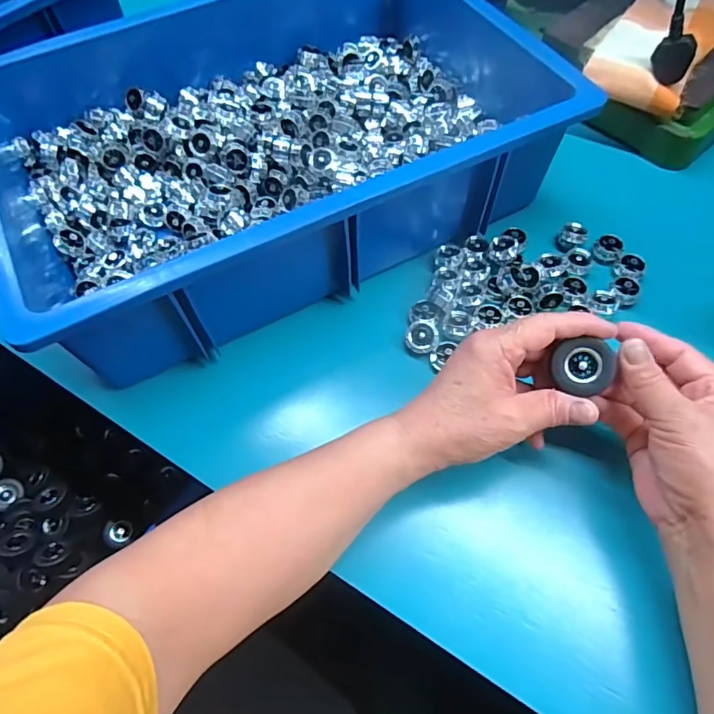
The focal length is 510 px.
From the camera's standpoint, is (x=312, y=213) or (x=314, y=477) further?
(x=312, y=213)

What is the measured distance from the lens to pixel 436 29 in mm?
543

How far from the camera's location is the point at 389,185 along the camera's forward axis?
354 millimetres

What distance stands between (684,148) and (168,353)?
51.7 cm

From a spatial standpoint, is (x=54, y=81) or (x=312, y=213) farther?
(x=54, y=81)

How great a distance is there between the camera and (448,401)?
30.2 cm

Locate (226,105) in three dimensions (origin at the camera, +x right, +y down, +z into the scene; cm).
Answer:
(-12.3, -23.7, 48.5)

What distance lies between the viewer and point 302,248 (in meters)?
0.354

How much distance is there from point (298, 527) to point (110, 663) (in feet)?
0.356

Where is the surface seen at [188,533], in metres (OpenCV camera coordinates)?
(-0.093, 0.097, 0.278)

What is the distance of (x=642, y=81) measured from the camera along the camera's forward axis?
482mm

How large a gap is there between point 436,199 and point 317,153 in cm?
11.8

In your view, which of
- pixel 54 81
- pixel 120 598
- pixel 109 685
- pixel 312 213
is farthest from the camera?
pixel 54 81

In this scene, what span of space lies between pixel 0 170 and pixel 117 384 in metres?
0.238

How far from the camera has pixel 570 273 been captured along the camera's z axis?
43.4 cm

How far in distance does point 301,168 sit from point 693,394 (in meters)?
0.358

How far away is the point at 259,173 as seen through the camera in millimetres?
469

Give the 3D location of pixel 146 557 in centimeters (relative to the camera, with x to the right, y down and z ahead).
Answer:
(-11.4, 10.9, 27.4)

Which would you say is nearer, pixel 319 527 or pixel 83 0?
pixel 319 527

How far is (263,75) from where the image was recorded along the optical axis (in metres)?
0.525

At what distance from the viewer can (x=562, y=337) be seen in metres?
0.305

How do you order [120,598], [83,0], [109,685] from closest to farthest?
1. [109,685]
2. [120,598]
3. [83,0]

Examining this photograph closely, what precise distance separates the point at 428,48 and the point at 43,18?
39.6cm
